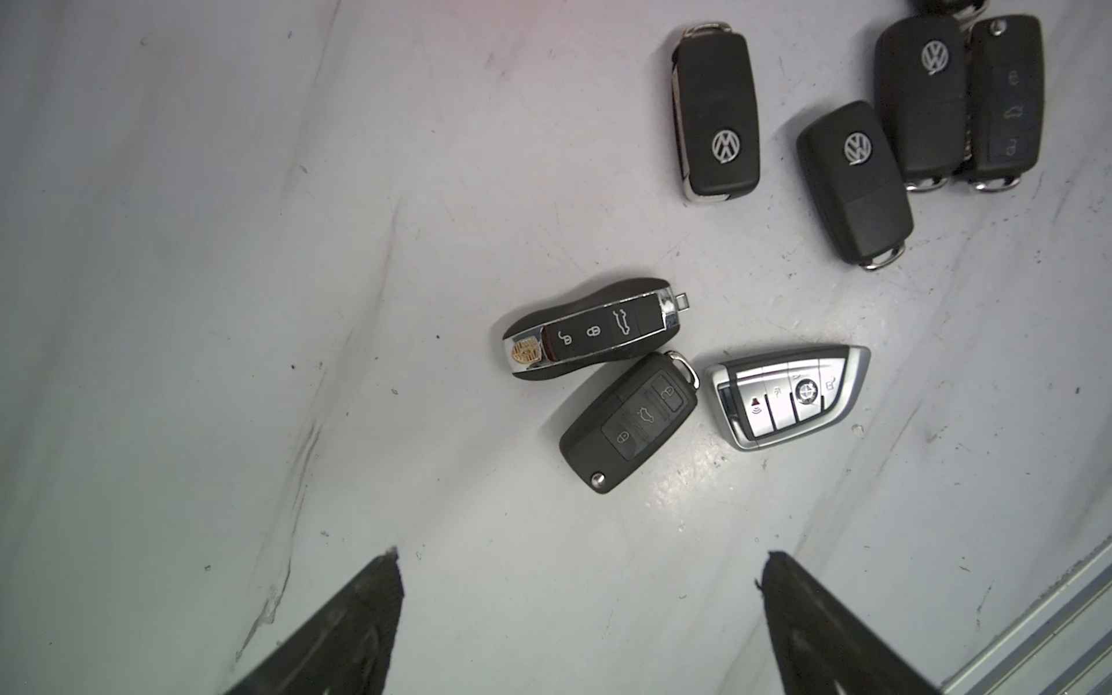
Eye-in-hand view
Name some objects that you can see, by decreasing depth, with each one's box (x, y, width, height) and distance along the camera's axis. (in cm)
silver car key fob: [707, 346, 163, 104], 17.8 cm
black car key fob: [559, 352, 140, 141], 17.2 cm
black car key fob: [963, 15, 81, 177], 16.9 cm
black car key fob: [797, 101, 116, 169], 16.9 cm
black car key fob: [875, 15, 91, 177], 16.8 cm
black car key fob: [503, 278, 186, 103], 16.7 cm
black car key fob: [672, 23, 88, 179], 16.3 cm

